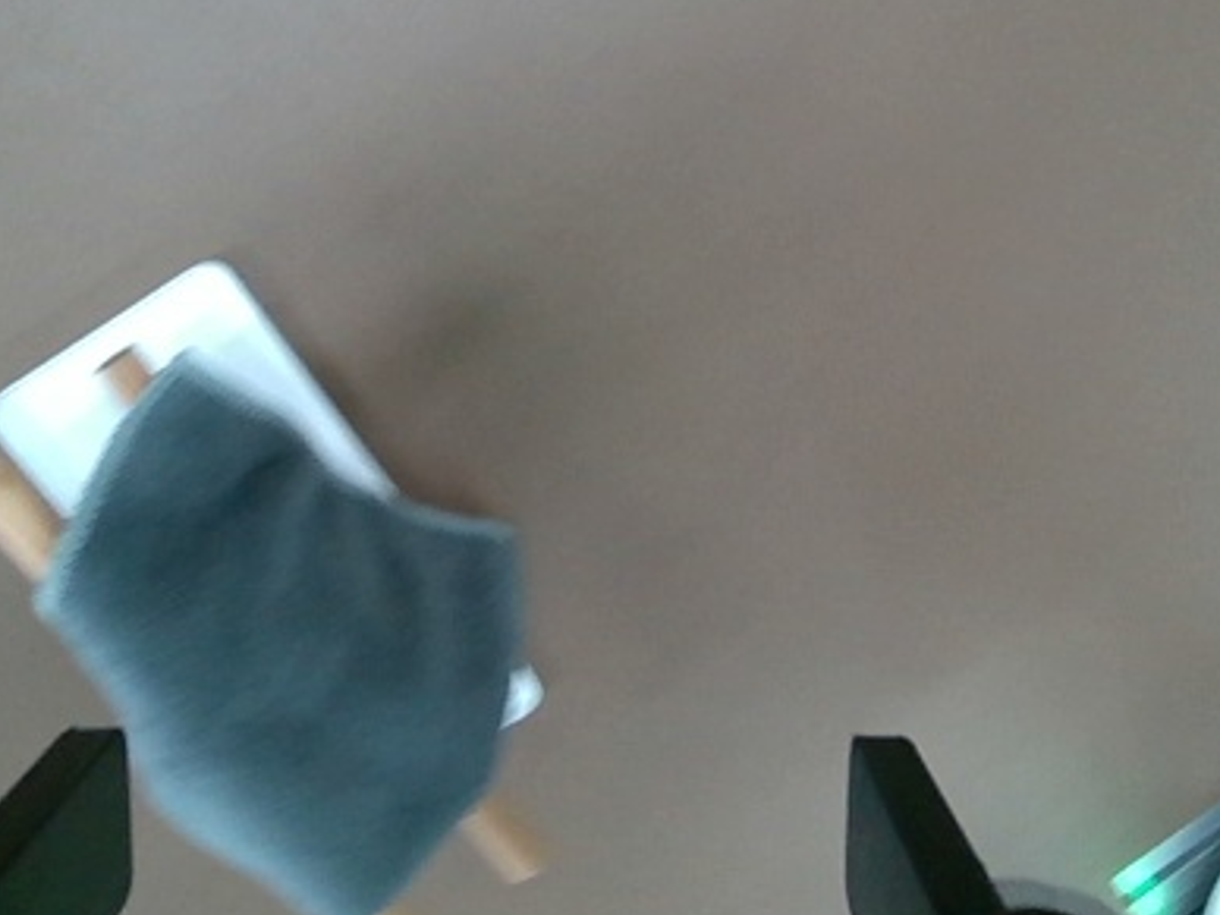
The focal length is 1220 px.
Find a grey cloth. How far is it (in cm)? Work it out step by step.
Location: (300, 643)
Endpoints: (182, 832), (363, 494)
Span in the image = √((363 − 182)² + (832 − 494)²) = 383 px
Physical span ≈ 12.7 cm
Distance from the camera = focal length × physical span ÷ span in the image = 1220 × 12.7 ÷ 383 = 40.5 cm
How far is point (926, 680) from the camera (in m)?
0.576
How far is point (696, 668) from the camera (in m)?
0.547
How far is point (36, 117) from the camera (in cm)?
43.6
